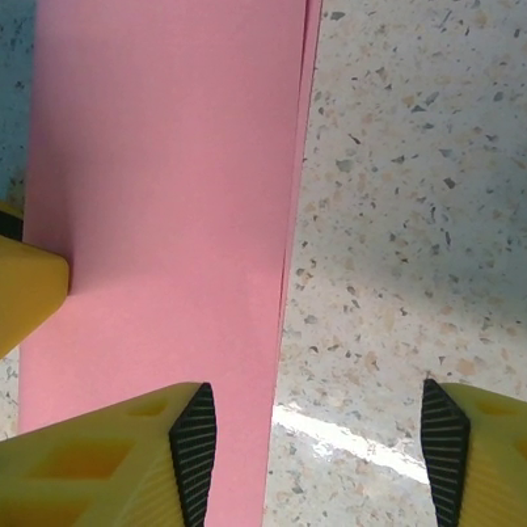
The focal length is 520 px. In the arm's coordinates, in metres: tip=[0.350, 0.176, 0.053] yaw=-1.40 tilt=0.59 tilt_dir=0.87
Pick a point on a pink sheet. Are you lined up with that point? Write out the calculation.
Pink sheet: pixel (176, 36)
Spot straight below the gripper: (384, 347)
Gap right in the image ≈ -0.061 m
Gap up in the image ≈ 0.088 m
Image right, in the arm's axes = (cos(yaw), sin(yaw)) = (cos(-1.40), sin(-1.40)) = (0.170, -0.985)
Image up, in the arm's axes = (-sin(yaw), cos(yaw)) = (0.985, 0.170)
Move = gap right × image right + gap up × image up = -0.061 × (0.170, -0.985) + 0.088 × (0.985, 0.170) = (0.076, 0.075) m
Goal = tip + move = (0.350, 0.176) + (0.076, 0.075) = (0.426, 0.251) m
Length of the move = √(0.076² + 0.075²) = 0.107 m
Lined up (within 0.02 m)? 0.107 ≥ 0.02, so no
